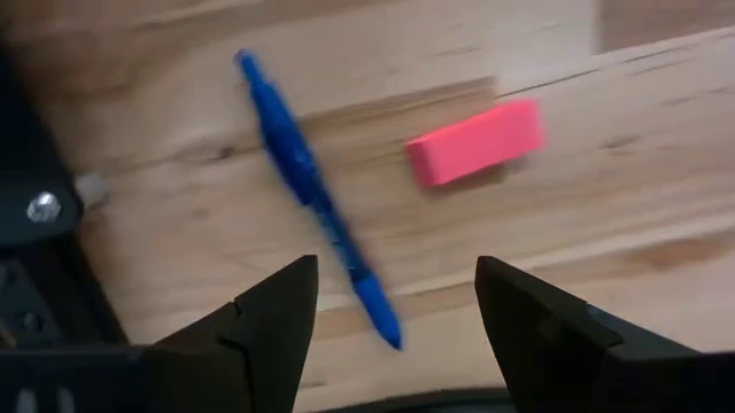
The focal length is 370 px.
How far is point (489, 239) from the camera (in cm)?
18.1
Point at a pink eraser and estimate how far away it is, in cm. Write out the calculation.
Position in the image: (473, 140)
Edge pixels: (413, 169), (540, 117)
Span in the image = √((540 - 413)² + (169 - 117)²) = 137 px
Actual span ≈ 5.6 cm
Distance = focal length · actual span / span in the image = 370 · 5.6 / 137 = 15.1 cm
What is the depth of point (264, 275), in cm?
18.0
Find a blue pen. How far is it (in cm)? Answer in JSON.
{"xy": [307, 188], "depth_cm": 16.1}
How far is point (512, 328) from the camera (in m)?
0.09
